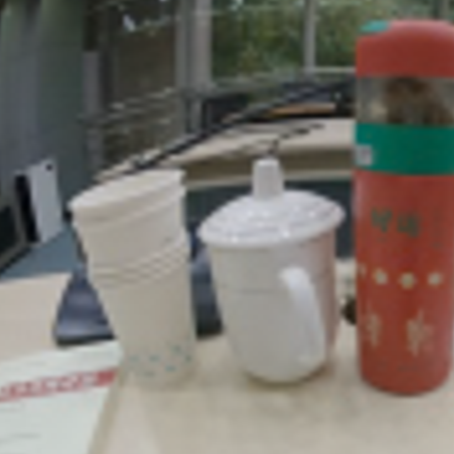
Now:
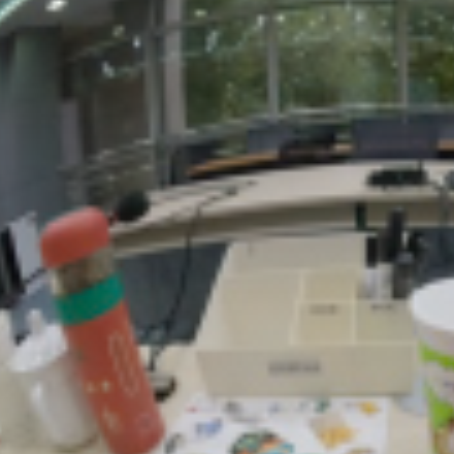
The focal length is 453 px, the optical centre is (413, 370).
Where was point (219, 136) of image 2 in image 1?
[247, 90]
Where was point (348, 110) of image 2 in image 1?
hidden
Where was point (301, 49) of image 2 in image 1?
[341, 8]
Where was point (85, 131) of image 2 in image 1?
[104, 82]
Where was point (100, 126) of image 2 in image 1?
[119, 78]
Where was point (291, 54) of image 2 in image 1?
[330, 12]
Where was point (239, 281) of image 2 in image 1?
out of view
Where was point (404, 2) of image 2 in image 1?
out of view
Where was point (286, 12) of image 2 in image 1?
out of view
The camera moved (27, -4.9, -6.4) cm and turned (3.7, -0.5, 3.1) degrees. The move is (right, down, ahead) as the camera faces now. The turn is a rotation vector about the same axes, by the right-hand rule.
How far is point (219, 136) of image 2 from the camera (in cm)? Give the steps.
Match in image 1: (247, 90)
Lens distortion: too large to triangulate
Depth by eye ≈ 403.0 cm
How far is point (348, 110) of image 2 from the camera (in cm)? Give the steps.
Match in image 1: hidden, so can't triangulate
Depth by eye ≈ 413.7 cm
